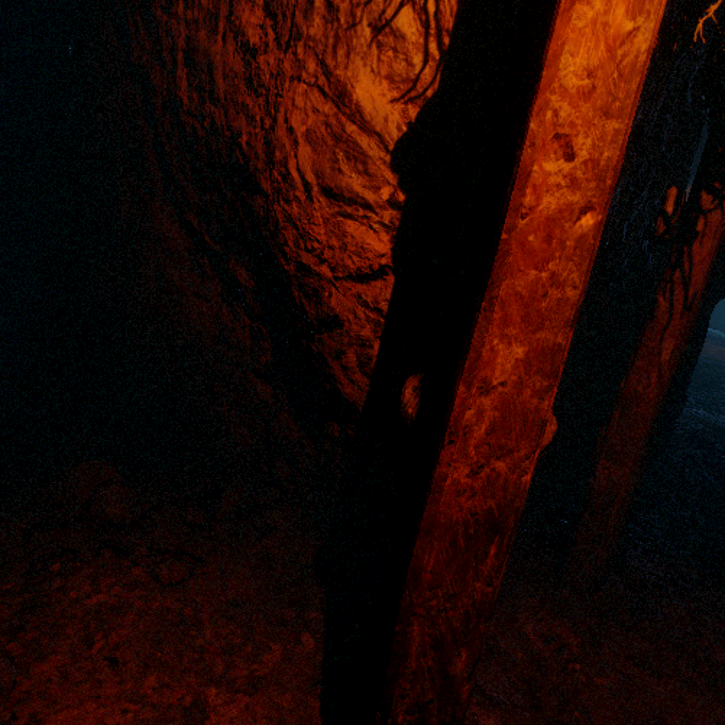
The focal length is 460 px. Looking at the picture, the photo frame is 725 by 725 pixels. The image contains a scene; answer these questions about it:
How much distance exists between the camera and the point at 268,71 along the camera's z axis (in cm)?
227

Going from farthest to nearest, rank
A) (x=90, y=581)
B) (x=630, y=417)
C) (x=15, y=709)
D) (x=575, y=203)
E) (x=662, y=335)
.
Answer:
(x=630, y=417) > (x=662, y=335) > (x=90, y=581) > (x=15, y=709) > (x=575, y=203)

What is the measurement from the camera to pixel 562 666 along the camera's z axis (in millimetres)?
2426

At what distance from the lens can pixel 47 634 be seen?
2.01 metres

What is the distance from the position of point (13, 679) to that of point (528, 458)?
1.94 metres

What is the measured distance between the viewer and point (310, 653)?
7.56 ft

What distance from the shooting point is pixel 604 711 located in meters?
2.20

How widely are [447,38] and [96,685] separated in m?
2.81

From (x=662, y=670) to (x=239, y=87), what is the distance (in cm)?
375

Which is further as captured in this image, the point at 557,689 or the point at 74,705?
the point at 557,689

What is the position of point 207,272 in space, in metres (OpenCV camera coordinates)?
(-1.07, -0.64, 3.28)

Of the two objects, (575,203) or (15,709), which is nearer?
(575,203)

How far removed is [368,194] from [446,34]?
0.69m

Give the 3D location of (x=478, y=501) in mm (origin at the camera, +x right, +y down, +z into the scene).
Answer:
(282, 328, 1120)

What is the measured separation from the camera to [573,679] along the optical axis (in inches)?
92.9

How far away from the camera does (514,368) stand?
1035 millimetres

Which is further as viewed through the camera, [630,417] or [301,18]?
[630,417]

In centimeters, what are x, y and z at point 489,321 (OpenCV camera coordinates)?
(29, -9, 101)

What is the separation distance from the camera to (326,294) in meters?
2.31

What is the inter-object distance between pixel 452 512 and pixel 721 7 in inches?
162

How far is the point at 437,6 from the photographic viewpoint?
1.69m

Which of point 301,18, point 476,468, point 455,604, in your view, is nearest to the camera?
point 476,468

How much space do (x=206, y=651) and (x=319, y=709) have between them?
544 mm
